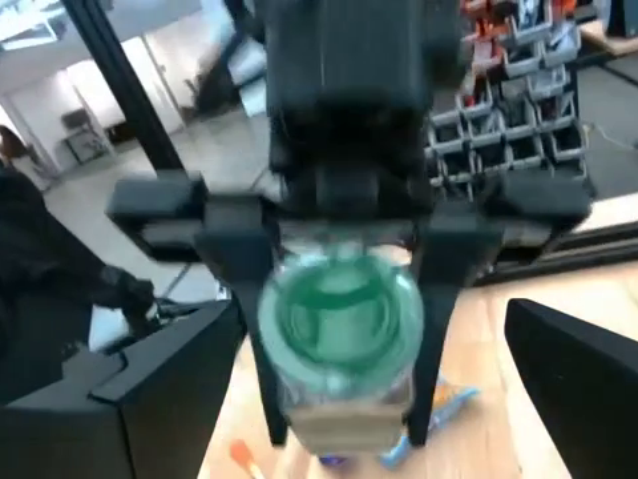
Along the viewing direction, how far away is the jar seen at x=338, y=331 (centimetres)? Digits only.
11.7

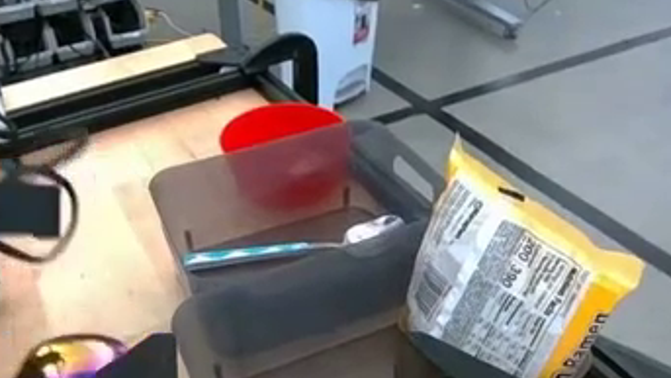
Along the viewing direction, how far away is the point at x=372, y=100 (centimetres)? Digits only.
251.3

